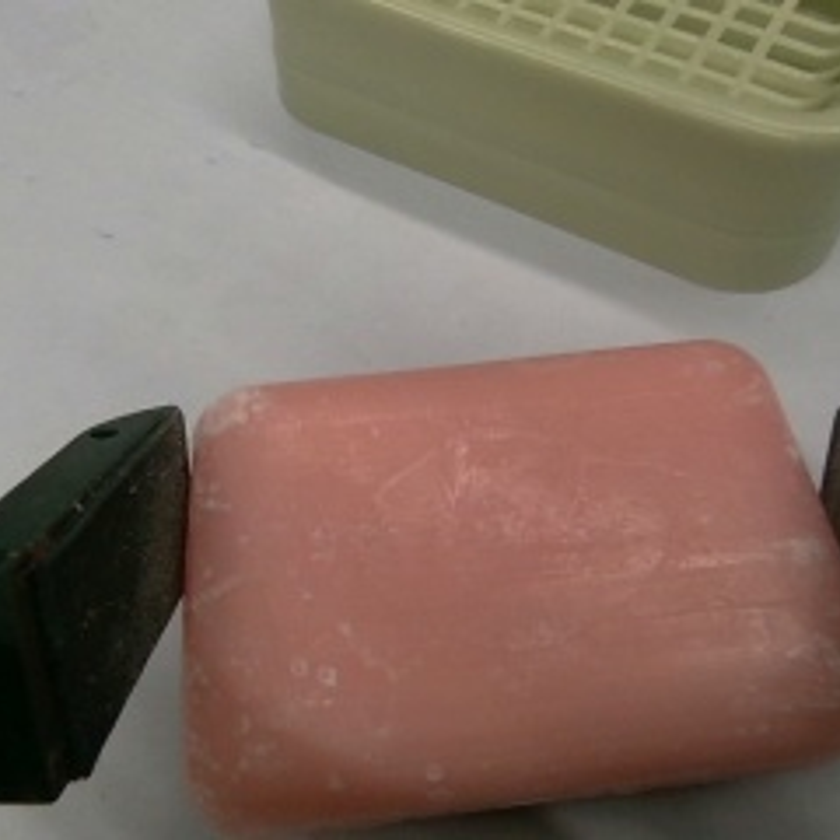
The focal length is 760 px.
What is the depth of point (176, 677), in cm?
9.2
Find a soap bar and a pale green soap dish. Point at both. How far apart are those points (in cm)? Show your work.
Soap bar: at (519, 607), depth ~ 7.4 cm
Pale green soap dish: at (673, 124), depth ~ 12.0 cm
Difference across the image ~ 7.1 cm
Depth difference = 12.0 - 7.4 = 4.6 cm
Total distance = sqrt(difference across the image**2 + depth difference**2) = sqrt(7.1**2 + 4.6**2) = 8.5 cm
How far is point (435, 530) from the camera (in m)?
0.078
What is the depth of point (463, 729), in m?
0.070
